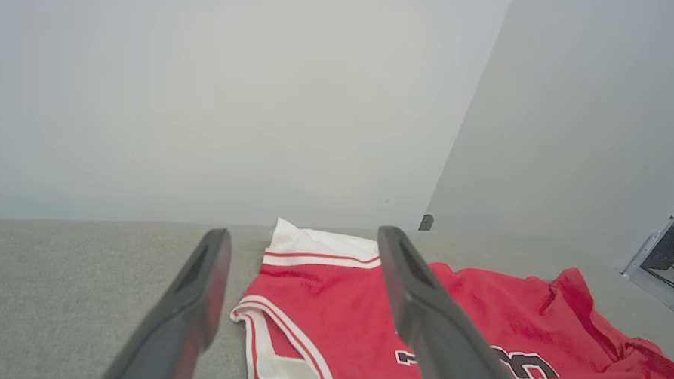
How far is the point at column 315, row 158 from where the picture was taken?
Answer:
~663mm
I need to know: is the white wall at pixel column 129, row 67 nearer the camera than the point at column 18, row 306 is? True or false?
Answer:
False
Let me know the depth of the point at column 131, row 176.
Answer:
~549mm
whats closer to the camera the point at column 100, row 239 or the point at column 10, row 334
Answer:
The point at column 10, row 334
Which is nearest the camera out of the point at column 127, row 25 and the point at column 273, row 353?
Answer:
The point at column 273, row 353
What is the Euclidean distance between the point at column 273, row 353 and the white wall at pixel column 129, row 67?
Answer:
~428mm
What is the distance between the point at column 18, row 306 and the point at column 100, row 239, measured point to point?
Answer:
~96mm
